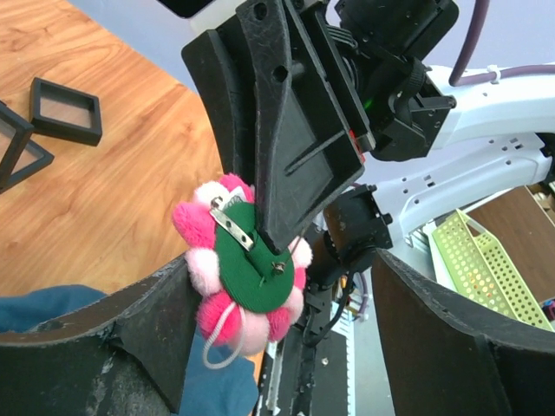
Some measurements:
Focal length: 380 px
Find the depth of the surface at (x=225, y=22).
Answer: The camera is 19.4 centimetres from the surface at (x=225, y=22).
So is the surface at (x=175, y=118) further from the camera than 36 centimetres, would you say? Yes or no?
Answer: yes
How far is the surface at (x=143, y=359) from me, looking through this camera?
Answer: Estimated at 8.4 centimetres.
